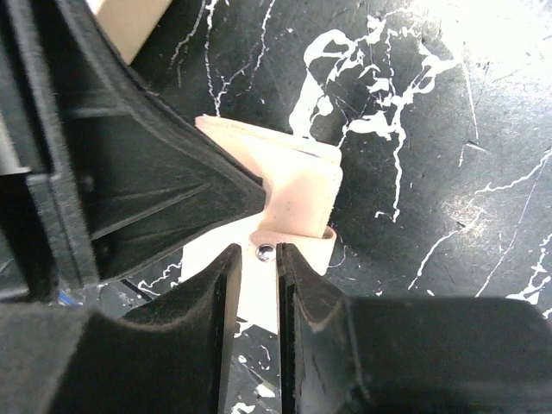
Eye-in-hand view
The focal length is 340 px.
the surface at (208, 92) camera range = 17 cm.
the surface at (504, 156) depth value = 14 cm.
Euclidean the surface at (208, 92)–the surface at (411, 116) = 10 cm.
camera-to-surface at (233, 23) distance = 16 cm.
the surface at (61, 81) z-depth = 8 cm.
